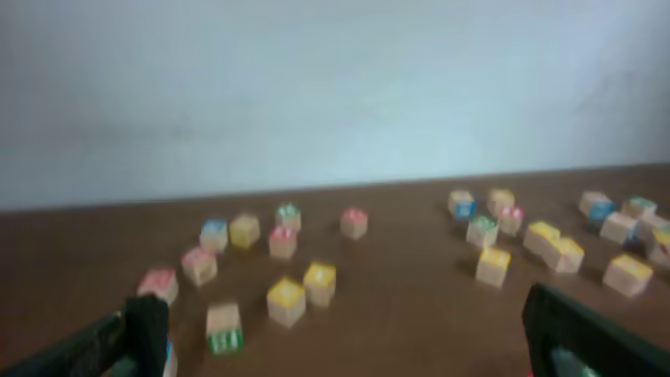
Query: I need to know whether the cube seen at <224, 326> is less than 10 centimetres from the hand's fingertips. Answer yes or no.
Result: no
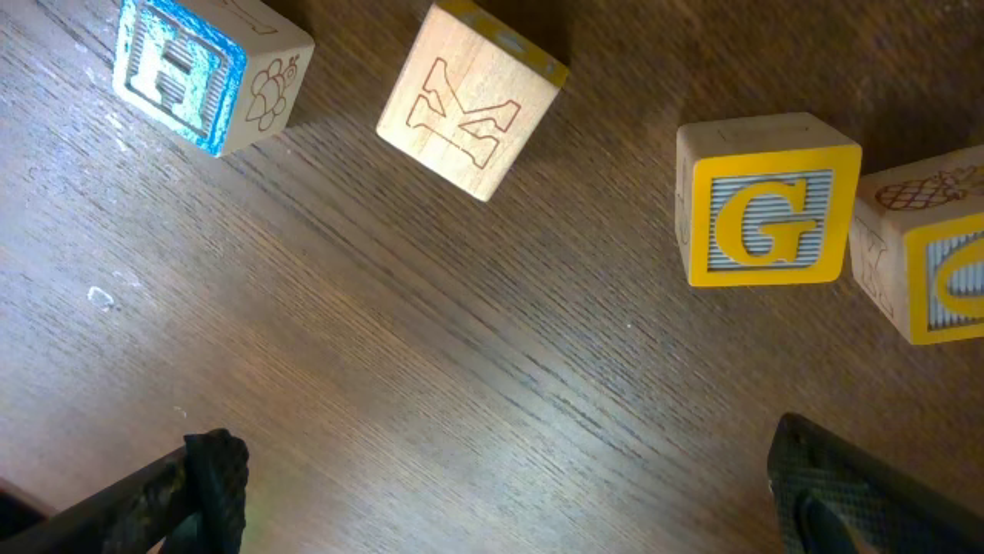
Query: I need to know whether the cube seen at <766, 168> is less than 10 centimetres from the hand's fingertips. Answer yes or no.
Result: yes
